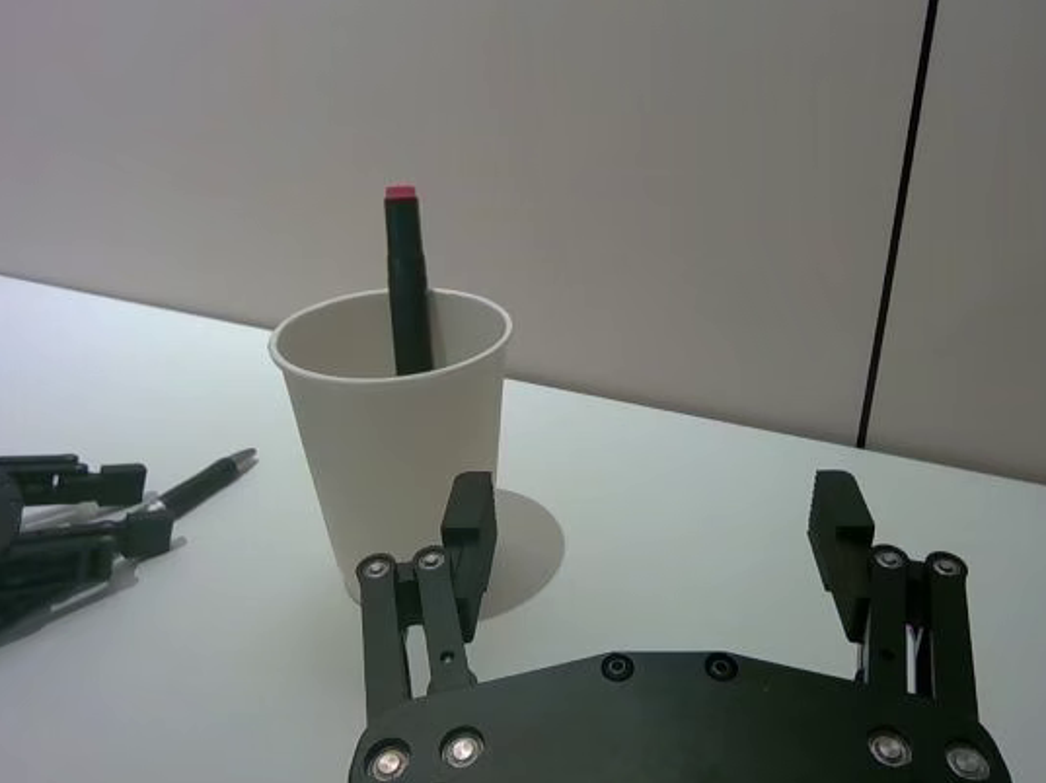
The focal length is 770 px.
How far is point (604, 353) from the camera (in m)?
0.475
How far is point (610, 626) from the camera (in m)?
0.303
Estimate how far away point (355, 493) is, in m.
0.273
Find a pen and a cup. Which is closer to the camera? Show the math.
Pen: pixel (404, 250), depth ≈ 31.1 cm
Cup: pixel (388, 439), depth ≈ 26.0 cm
Comparison: 26.0 < 31.1
Answer: cup
